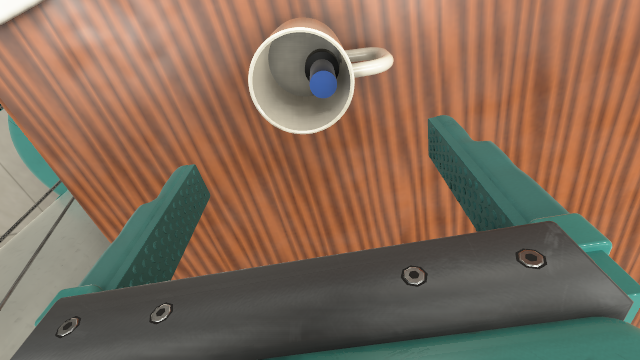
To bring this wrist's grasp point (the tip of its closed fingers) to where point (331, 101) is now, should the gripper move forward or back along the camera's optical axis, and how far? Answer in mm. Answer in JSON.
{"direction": "forward", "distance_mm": 132}

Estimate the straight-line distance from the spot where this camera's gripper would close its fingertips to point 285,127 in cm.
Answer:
11.1

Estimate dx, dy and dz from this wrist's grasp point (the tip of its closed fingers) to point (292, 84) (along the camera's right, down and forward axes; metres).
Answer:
(-0.024, -0.087, 0.166)

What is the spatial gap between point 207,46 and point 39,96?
189 millimetres

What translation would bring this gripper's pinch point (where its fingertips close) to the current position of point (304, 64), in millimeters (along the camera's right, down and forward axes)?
(-11, -103, 155)

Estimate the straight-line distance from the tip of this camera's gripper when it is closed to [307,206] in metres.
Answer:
0.26

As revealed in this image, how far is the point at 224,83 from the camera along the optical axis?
1.057 feet

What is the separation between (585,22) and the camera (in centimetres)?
29.7

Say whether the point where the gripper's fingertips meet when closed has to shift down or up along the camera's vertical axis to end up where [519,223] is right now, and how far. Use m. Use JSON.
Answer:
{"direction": "down", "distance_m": 0.021}

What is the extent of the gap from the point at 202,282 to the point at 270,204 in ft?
1.12

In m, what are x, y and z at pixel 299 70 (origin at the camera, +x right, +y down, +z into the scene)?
(-0.020, -0.109, 0.311)

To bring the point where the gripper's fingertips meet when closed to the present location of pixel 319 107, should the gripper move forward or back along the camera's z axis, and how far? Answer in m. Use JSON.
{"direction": "forward", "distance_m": 0.140}

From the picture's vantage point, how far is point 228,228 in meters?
0.43

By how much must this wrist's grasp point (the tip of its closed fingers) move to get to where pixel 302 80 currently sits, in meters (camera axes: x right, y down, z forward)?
(-0.014, -0.090, 0.164)

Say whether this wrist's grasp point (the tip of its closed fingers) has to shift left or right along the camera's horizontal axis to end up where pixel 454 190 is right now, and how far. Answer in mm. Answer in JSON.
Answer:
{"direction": "right", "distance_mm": 56}

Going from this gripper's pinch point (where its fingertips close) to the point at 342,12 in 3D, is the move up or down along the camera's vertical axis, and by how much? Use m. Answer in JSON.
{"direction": "up", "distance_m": 0.144}

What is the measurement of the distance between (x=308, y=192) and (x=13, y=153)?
138.8cm

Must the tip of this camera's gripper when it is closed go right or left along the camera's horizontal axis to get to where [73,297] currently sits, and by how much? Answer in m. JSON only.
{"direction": "left", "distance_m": 0.053}

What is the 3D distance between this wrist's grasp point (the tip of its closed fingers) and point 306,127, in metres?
0.12

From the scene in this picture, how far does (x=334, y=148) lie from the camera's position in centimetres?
36.5
